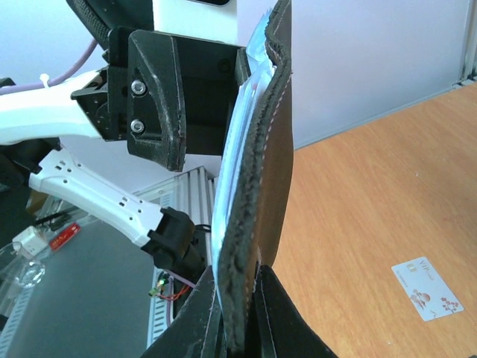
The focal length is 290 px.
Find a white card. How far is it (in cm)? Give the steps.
Location: (434, 301)
Edges: (410, 299), (441, 279)
Span in the image = √((441 - 410)² + (299 - 279)²) = 37 px
Real span ≈ 5.5 cm
Depth = focal length × real span / span in the image = 290 × 5.5 / 37 = 43.1 cm
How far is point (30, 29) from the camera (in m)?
0.560
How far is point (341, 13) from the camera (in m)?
0.616
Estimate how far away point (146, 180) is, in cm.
82.6
